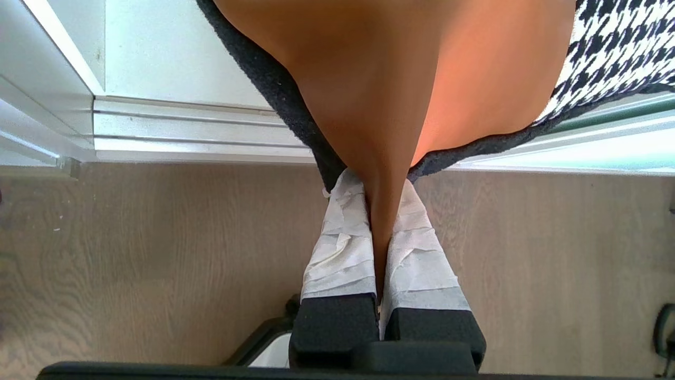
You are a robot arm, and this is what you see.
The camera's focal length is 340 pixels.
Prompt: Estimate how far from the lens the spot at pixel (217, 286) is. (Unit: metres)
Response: The spot at pixel (217, 286) sits about 0.757 m away.

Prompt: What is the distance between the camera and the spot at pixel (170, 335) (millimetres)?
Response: It's 723 mm away.

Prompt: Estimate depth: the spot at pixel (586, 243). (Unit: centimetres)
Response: Maybe 132.0 cm.

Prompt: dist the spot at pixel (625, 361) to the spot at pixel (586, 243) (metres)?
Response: 0.709 m or so.

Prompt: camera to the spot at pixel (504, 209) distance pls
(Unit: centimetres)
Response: 111.8 cm.

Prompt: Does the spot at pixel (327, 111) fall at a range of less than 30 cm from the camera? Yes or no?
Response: Yes.

